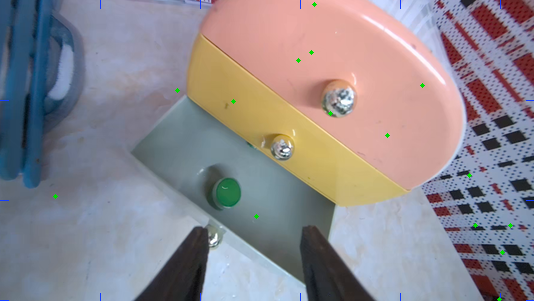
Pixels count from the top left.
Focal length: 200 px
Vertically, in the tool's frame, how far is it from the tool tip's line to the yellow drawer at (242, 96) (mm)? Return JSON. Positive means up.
{"up_mm": 31}

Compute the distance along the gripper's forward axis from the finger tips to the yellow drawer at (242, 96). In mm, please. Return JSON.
{"result_mm": 99}

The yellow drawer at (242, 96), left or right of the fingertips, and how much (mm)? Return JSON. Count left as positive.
{"left_mm": 8}

